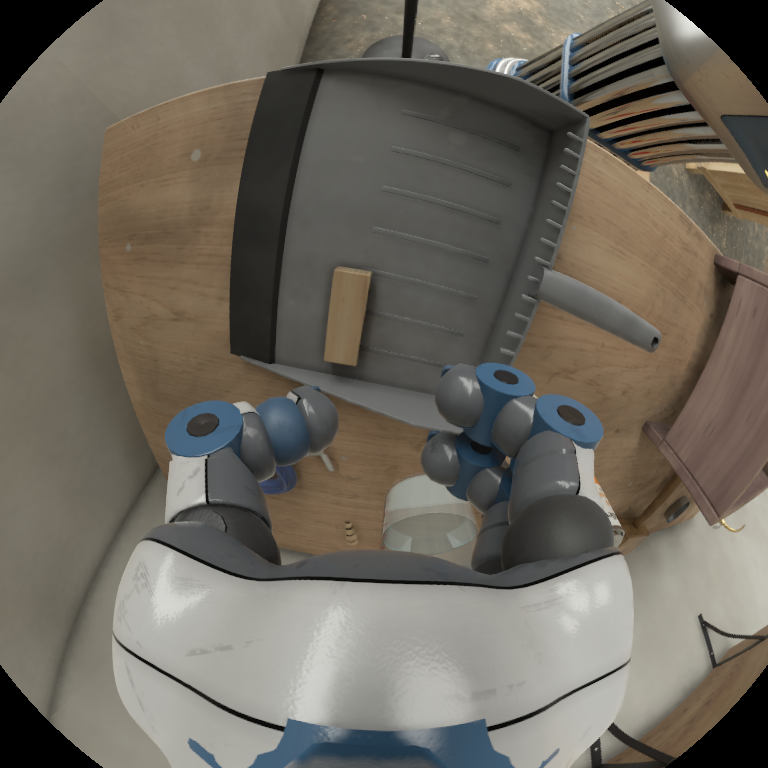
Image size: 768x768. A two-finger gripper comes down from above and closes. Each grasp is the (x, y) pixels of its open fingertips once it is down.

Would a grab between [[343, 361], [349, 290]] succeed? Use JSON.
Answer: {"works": false, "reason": "finger_hits_object"}

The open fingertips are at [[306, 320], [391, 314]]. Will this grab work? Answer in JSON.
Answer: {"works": true}

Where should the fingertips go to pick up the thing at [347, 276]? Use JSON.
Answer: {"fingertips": [[316, 309], [379, 319]]}

